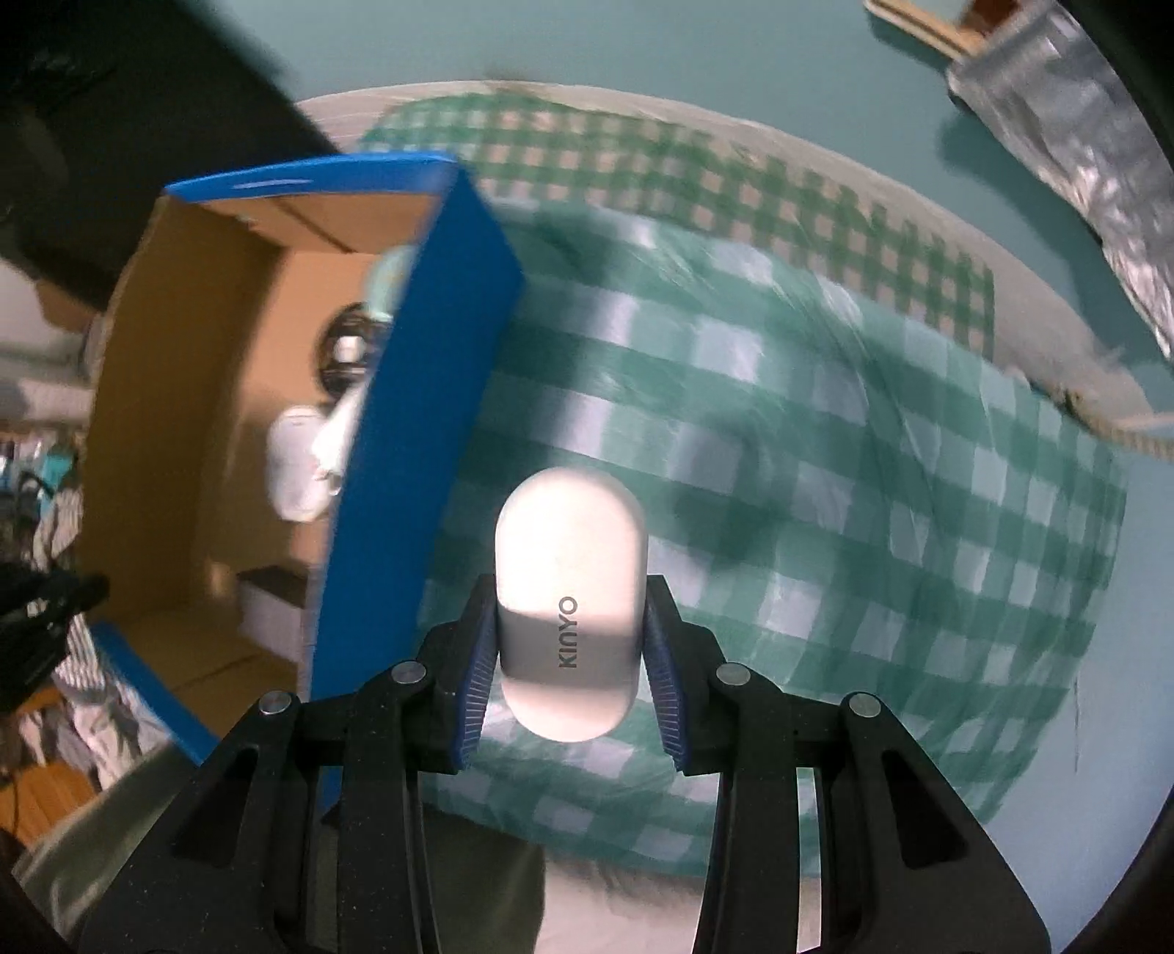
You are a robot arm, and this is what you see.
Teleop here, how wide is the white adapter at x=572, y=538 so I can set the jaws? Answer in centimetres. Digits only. 3
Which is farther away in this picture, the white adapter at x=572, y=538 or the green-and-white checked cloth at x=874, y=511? green-and-white checked cloth
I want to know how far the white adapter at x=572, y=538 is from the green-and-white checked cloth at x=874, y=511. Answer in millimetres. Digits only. 193
